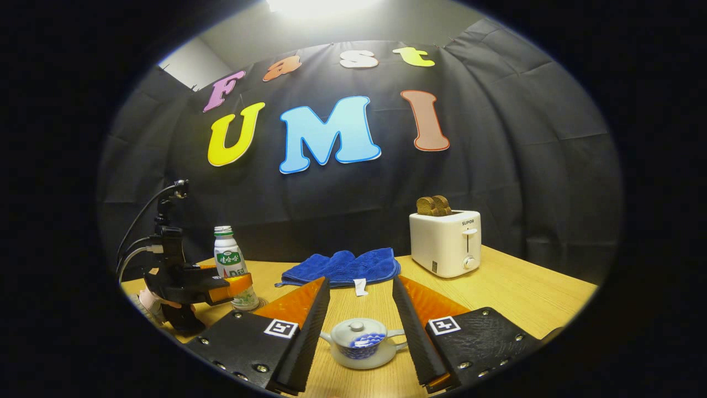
distance camera the spot at (423, 122)
=> Estimated at 0.637 metres.
How far apart are the spot at (454, 85) and the spot at (423, 122) in real space, point to point?
=> They're about 0.419 metres apart.
What is the distance between the camera and the spot at (415, 80)?
=> That's 0.657 metres.
Estimate how far from the lens the spot at (478, 106) is.
=> That's 0.556 metres.
Report the depth value at the spot at (454, 85).
=> Looks like 0.633 metres.
how far is the spot at (415, 80) from the spot at (205, 223) in real life
=> Close to 1.292 metres.
Could you estimate how far the spot at (205, 223) is from the camera?
=> About 0.597 metres from the camera.
How far from the camera would you say the spot at (264, 236) is?
=> Estimated at 0.624 metres.
